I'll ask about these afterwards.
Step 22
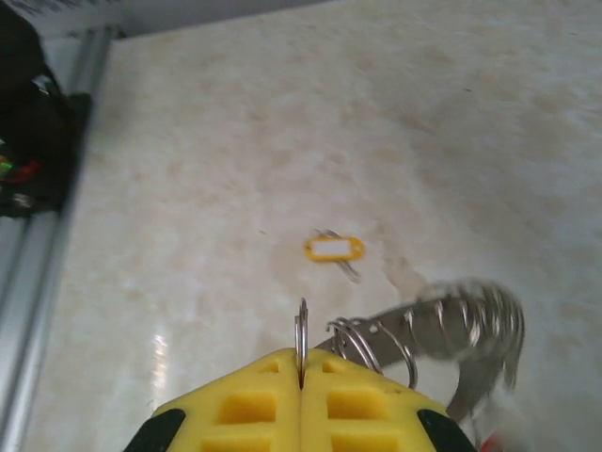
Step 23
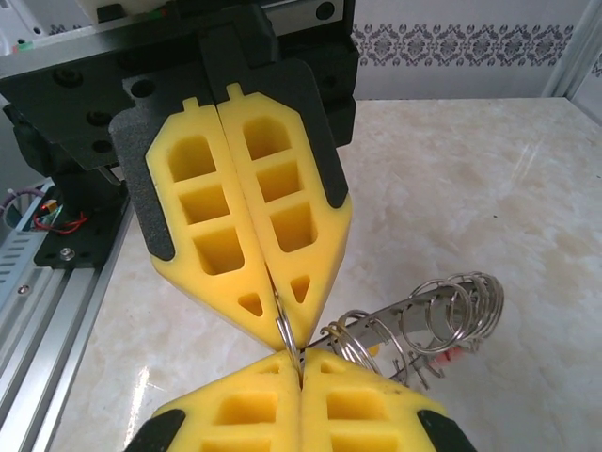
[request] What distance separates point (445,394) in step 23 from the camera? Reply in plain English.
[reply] Depth: 29.8cm.
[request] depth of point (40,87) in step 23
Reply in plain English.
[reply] Depth: 9.5cm.
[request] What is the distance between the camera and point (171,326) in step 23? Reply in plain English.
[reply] Approximately 33.6cm.
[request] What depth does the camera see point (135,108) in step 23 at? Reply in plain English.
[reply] I'd say 9.2cm.
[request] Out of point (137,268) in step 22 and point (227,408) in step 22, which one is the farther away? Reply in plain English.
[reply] Point (137,268) in step 22 is more distant.
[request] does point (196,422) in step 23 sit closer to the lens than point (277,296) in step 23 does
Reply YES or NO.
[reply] YES
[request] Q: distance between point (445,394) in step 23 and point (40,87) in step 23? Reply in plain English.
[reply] Just about 32.3cm.
